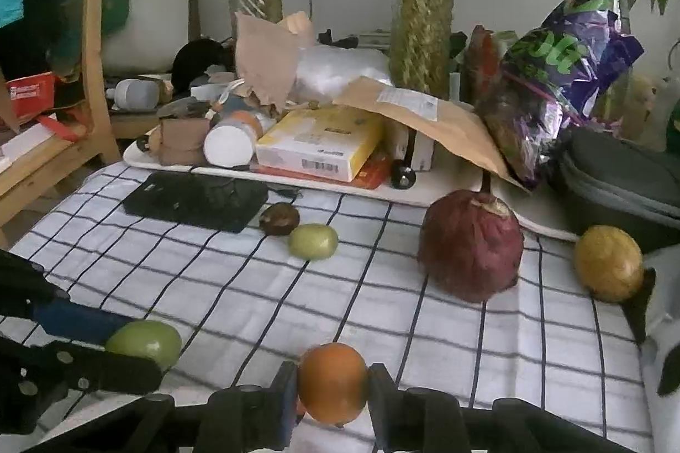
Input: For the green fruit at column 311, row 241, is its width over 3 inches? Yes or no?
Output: no
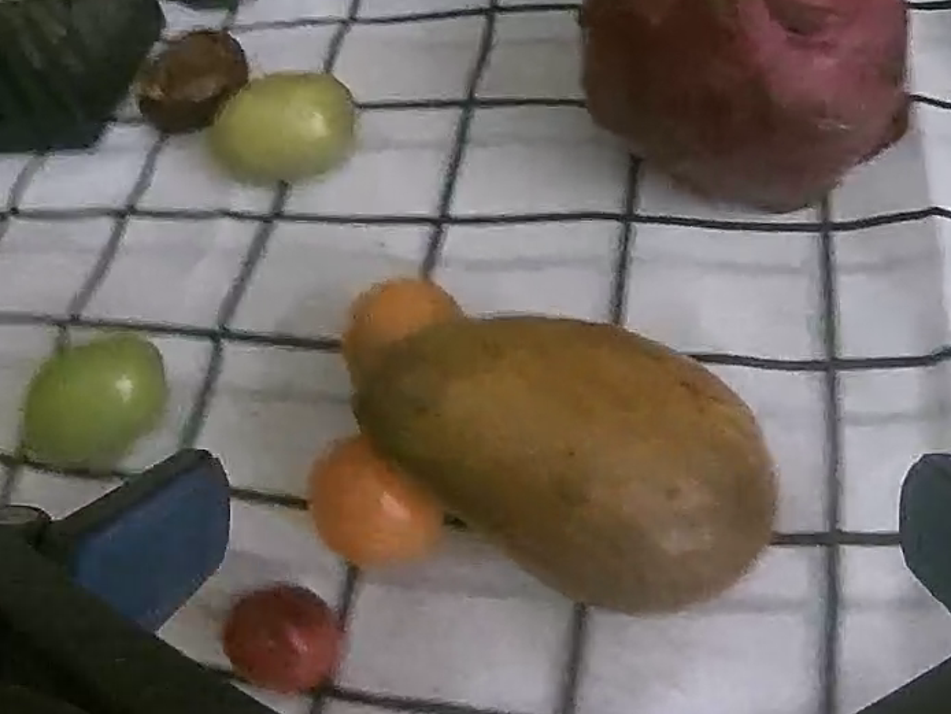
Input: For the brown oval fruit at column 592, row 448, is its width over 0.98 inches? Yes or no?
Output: yes
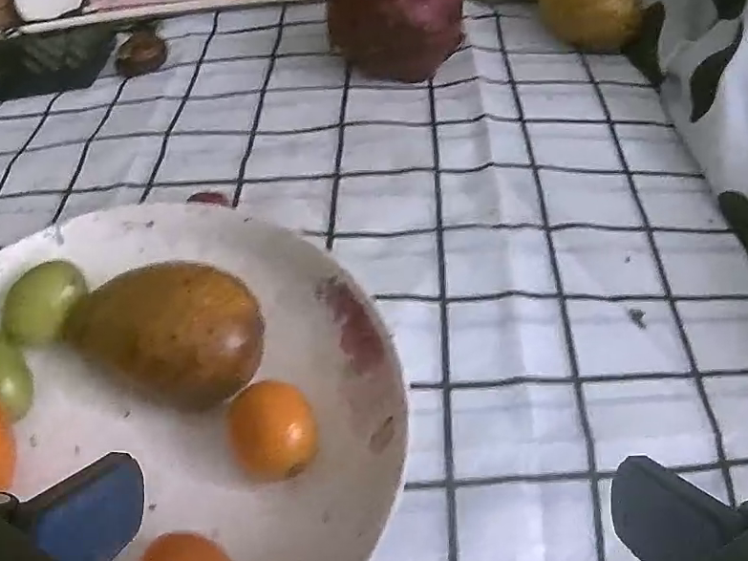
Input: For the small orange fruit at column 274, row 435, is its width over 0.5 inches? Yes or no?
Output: yes
